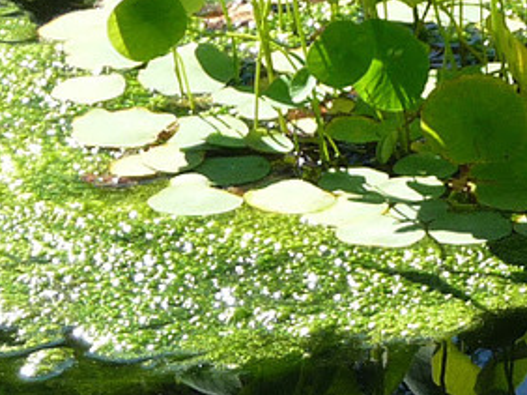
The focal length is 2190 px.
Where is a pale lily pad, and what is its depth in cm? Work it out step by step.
Location: (120, 128)
Endpoints: (71, 131), (176, 120)
Size in the image = √((176 − 71)² + (131 − 120)²) = 106 px
Physical size ≈ 13.6 cm
Distance from the camera = focal length × physical size / size in the image = 2190 × 13.6 / 106 = 281.0 cm
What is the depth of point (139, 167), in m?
2.753
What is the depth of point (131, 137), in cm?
280.3
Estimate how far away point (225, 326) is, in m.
2.403
